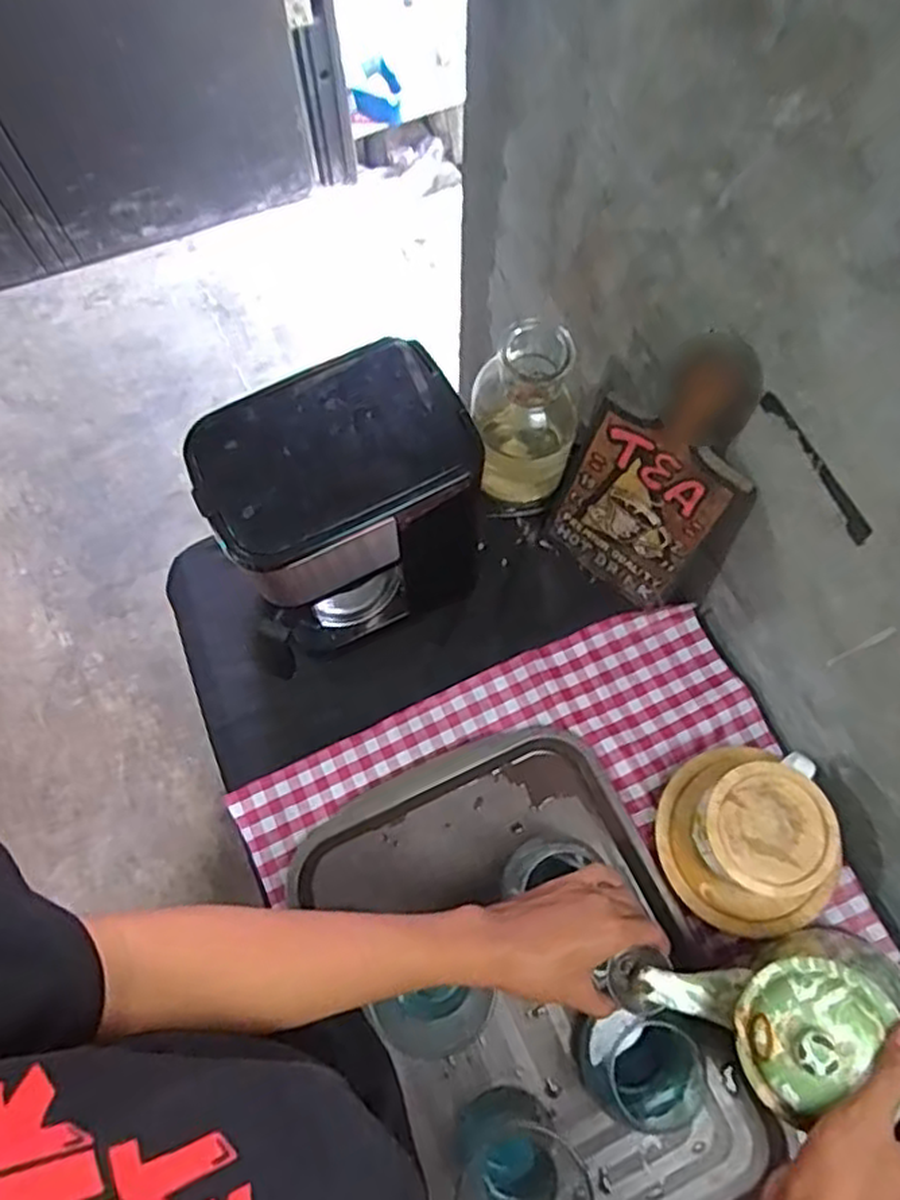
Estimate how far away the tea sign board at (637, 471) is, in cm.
66.5
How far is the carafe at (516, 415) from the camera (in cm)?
73.1
